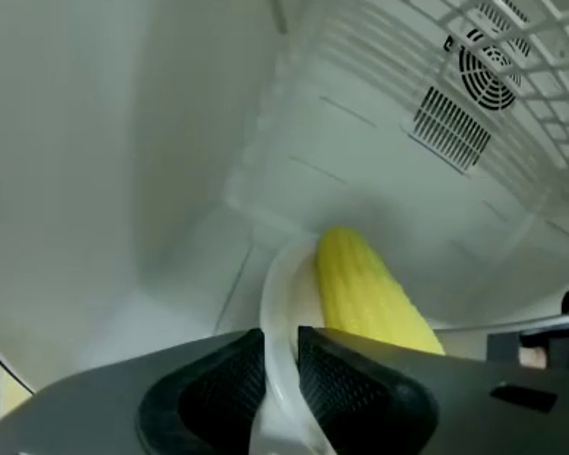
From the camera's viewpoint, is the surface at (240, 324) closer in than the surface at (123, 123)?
no
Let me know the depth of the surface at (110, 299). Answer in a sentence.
The surface at (110, 299) sits 12.5 centimetres from the camera.
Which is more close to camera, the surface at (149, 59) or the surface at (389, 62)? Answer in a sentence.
Of the surface at (149, 59) and the surface at (389, 62), the camera is closer to the surface at (149, 59).
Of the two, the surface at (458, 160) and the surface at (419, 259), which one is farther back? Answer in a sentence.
In terms of distance to the camera, between the surface at (458, 160) and the surface at (419, 259) the larger belongs to the surface at (419, 259).
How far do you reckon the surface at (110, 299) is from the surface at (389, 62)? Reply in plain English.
Straight-line distance, the surface at (110, 299) to the surface at (389, 62): 28.6 centimetres.
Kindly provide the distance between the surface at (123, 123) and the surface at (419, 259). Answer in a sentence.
The real-world distance between the surface at (123, 123) and the surface at (419, 259) is approximately 30.4 centimetres.
